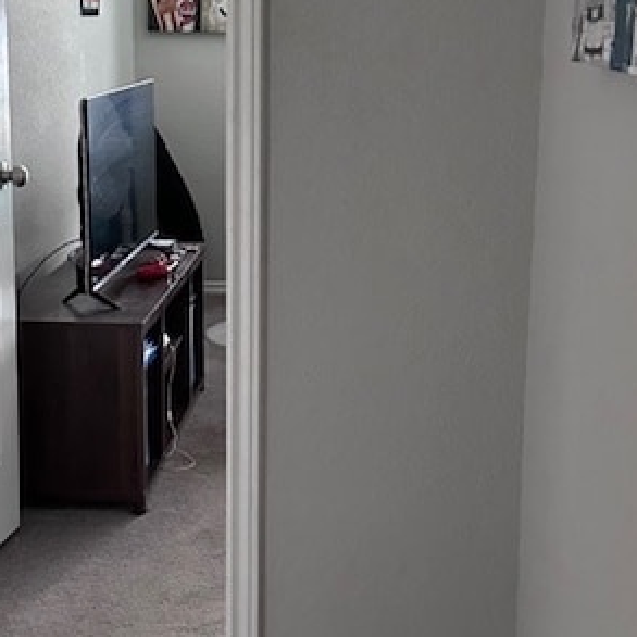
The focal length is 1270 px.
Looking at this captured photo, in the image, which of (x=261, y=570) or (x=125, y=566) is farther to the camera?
(x=125, y=566)

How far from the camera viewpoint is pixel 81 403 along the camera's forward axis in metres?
3.36

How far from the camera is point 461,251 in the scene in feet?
7.10

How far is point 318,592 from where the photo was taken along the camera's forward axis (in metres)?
2.31

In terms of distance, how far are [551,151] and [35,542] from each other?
185 centimetres

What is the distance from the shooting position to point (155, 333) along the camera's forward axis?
11.8 ft

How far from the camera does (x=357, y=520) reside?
2.27 m

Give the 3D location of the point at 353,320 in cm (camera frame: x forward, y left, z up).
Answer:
(220, -6, 0)

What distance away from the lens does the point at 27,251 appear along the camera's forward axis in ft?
12.4

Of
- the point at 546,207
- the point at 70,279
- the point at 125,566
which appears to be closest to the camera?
the point at 546,207

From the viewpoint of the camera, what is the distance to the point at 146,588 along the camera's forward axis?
3.00 metres

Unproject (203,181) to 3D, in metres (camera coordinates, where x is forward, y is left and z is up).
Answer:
(5.70, 0.52, 0.62)

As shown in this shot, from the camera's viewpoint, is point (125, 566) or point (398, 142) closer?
point (398, 142)

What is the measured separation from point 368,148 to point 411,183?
0.09 metres

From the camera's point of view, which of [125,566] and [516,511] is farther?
[125,566]

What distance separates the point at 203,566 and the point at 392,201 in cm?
133

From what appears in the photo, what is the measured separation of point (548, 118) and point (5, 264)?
1571mm

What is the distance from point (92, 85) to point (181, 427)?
4.63ft

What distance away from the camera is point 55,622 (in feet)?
9.22

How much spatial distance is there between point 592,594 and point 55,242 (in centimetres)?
289

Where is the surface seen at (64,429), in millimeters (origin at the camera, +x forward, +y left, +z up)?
(3391, 681, -296)

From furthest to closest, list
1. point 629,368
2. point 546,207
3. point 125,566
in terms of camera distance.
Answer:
point 125,566 → point 546,207 → point 629,368

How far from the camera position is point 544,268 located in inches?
79.3
